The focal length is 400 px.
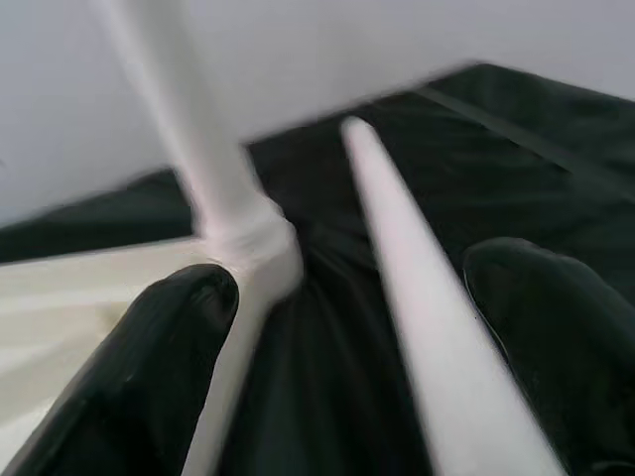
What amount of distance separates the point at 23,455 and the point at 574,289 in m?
0.087

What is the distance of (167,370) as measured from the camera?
6.5 cm

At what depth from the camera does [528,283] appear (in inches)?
2.98

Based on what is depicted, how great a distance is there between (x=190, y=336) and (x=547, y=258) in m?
0.069

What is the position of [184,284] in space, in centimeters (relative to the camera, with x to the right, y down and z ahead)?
(-2.6, 1.0, 7.9)

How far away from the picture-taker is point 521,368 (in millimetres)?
78

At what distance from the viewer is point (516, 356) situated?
0.263 ft

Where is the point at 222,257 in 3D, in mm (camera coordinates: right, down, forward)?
(-39, 10, 165)

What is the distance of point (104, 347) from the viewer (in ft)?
0.212

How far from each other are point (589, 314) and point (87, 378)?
0.078 m

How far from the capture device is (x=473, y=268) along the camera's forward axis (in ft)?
0.318

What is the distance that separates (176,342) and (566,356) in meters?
0.066

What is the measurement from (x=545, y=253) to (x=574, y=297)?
1.6cm

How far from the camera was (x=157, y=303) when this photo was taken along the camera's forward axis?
0.234 ft

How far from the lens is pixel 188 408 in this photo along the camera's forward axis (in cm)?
7.0

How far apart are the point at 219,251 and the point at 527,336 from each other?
122mm

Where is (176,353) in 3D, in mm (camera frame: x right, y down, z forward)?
(-24, 20, 67)

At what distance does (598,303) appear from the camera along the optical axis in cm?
6.4
